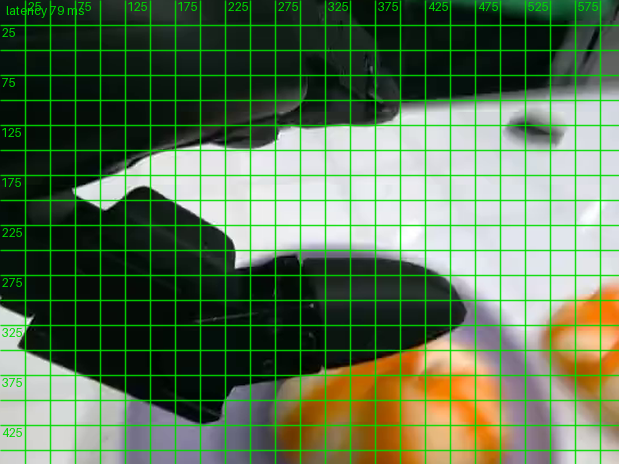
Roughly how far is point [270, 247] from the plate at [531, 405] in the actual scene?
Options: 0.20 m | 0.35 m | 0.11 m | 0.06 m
0.20 m
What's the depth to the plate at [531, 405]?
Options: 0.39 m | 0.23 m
0.23 m
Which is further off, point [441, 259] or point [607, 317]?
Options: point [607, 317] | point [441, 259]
point [441, 259]
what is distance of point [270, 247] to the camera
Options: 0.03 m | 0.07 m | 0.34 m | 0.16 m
0.34 m
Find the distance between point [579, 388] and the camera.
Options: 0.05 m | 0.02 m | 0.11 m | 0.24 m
0.24 m
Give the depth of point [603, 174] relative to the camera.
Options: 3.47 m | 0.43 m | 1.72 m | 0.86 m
0.43 m
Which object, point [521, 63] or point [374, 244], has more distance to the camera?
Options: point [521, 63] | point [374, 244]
point [521, 63]
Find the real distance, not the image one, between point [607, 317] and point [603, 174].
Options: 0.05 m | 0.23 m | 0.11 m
0.23 m
